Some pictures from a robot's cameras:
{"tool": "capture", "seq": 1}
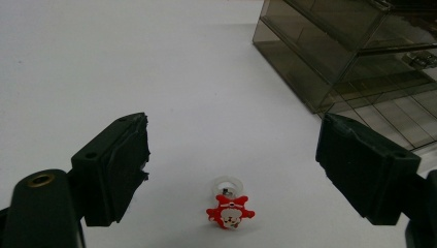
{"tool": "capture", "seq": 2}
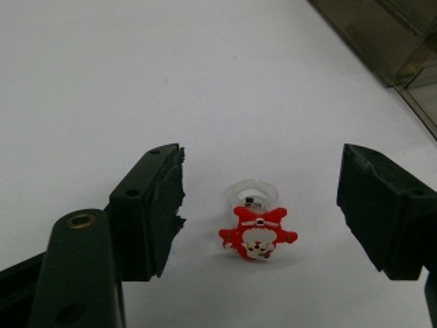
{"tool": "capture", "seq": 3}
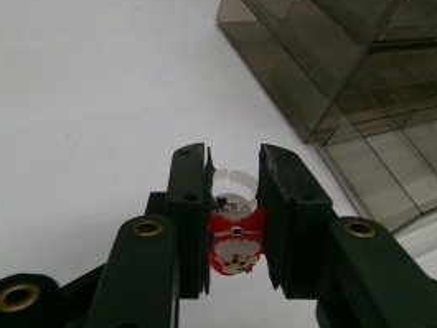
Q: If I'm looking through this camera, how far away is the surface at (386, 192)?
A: around 18.8cm
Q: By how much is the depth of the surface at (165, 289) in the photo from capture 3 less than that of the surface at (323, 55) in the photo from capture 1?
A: 14.7cm
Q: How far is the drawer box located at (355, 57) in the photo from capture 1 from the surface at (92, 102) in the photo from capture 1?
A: around 22.0cm
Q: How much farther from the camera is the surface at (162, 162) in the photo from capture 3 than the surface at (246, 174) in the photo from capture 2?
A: 5.1cm
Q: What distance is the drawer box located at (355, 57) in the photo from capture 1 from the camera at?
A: around 17.8cm
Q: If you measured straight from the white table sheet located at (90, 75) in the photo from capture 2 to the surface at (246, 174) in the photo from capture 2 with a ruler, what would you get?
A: around 10.1cm
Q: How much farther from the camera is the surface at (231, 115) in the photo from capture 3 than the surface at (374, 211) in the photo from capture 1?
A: 15.7cm
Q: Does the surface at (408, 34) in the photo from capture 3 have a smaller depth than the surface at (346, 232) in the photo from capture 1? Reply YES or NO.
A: NO
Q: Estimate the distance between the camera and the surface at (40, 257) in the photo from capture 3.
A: around 14.6cm
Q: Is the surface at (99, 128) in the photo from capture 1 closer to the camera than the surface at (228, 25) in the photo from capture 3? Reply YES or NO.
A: YES
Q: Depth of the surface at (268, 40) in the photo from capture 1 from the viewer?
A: around 26.8cm
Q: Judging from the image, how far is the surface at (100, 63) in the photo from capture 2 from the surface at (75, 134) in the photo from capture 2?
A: around 5.1cm
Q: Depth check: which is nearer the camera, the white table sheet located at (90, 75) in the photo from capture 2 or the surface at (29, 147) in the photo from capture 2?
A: the surface at (29, 147) in the photo from capture 2
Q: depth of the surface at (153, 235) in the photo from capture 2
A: around 7.6cm
